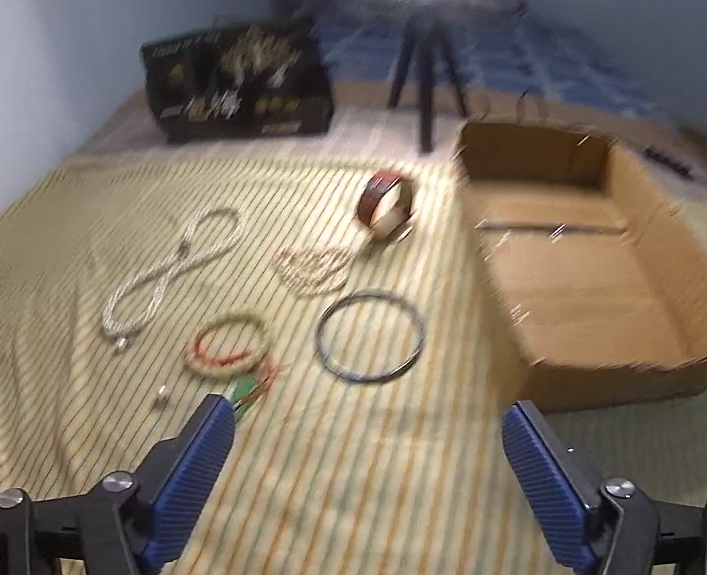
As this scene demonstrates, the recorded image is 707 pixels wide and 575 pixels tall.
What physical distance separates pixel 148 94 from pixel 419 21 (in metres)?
0.348

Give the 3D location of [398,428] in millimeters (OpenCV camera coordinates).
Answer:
(25, 80, 224)

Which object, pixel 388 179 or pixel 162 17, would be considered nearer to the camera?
pixel 388 179

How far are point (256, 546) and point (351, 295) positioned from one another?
0.581ft

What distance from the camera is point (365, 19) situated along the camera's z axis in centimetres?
101.0

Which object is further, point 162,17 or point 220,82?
point 162,17

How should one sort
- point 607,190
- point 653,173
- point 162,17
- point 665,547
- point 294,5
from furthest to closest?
point 294,5 > point 162,17 > point 653,173 > point 607,190 > point 665,547

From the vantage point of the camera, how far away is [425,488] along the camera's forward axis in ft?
0.651

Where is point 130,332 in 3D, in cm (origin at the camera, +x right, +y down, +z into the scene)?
(-17.1, 3.4, 28.2)

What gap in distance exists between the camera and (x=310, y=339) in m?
0.270

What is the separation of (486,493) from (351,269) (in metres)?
0.186

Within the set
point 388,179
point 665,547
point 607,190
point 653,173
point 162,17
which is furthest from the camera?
point 162,17

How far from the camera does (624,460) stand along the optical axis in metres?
0.189

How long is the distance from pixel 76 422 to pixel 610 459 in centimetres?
34.7

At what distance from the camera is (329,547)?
0.591 feet

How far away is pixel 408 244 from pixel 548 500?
0.263m

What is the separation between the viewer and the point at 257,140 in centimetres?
47.8

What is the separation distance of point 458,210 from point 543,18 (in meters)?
1.444

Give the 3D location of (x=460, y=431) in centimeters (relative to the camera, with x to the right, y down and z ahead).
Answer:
(6.0, 8.2, 21.9)

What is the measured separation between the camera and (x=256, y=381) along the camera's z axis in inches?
9.86

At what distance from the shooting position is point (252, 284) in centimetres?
30.6

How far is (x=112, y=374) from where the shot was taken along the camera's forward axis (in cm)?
25.8

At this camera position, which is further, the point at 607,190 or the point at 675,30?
the point at 675,30
